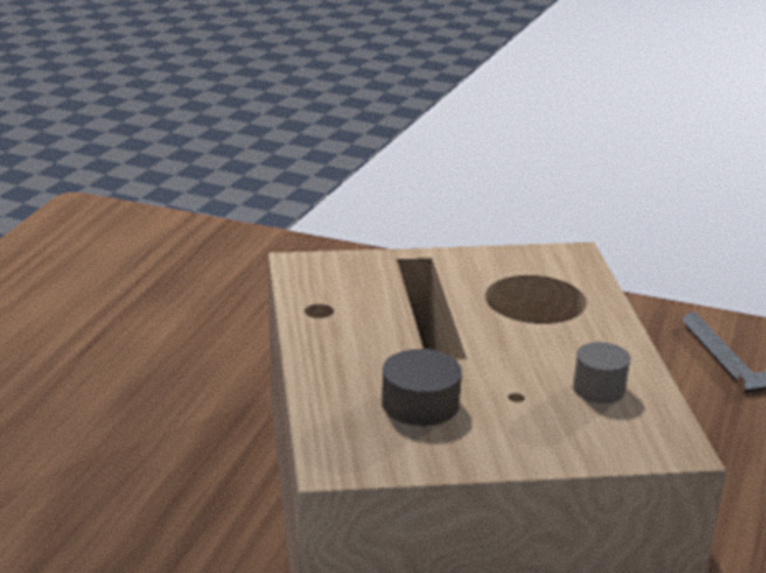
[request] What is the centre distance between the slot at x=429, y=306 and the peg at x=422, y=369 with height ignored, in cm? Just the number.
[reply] 6.0
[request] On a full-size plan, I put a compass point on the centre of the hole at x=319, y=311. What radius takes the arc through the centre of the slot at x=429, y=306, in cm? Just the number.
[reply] 3.8
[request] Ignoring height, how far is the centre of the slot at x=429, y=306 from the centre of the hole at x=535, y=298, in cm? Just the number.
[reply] 3.7
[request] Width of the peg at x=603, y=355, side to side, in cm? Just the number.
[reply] 1.6
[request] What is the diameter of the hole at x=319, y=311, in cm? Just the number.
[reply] 1.0
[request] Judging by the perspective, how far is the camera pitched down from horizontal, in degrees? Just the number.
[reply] 29
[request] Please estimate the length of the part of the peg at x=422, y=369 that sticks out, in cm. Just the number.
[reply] 1.2
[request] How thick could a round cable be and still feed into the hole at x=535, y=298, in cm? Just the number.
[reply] 3.5
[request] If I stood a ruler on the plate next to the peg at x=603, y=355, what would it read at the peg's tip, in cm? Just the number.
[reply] 1.2
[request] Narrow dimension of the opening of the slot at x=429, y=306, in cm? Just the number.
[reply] 1.3
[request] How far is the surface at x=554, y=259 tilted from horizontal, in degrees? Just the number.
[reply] 0
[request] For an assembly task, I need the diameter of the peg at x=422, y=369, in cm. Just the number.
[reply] 2.4
